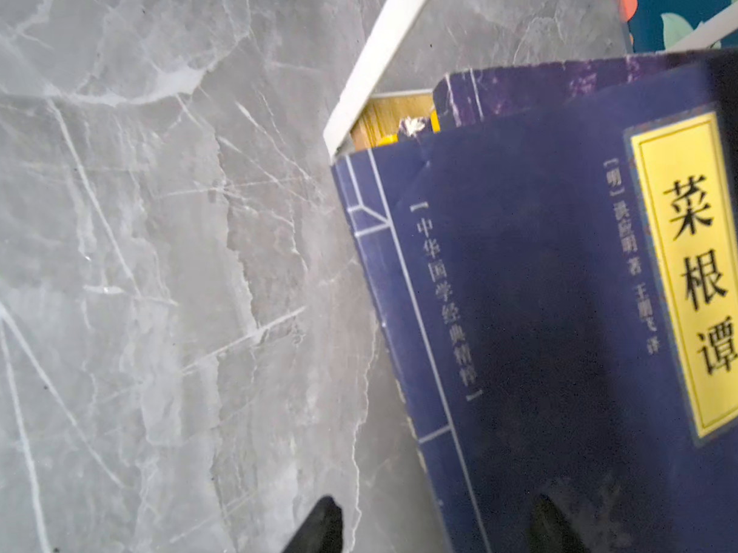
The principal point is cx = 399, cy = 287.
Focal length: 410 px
Query: State the position of the navy book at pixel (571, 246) relative to the fingertips of the gripper as x, y, z values in centimetres, with the camera axes being x right, y down, z forward.
Result: (4.0, -6.0, 2.0)
Query: what's the x/y/z offset of the yellow label from the fingertips in centimetres? camera axes: x right, y down, z forward
Result: (7.8, -8.4, 3.2)
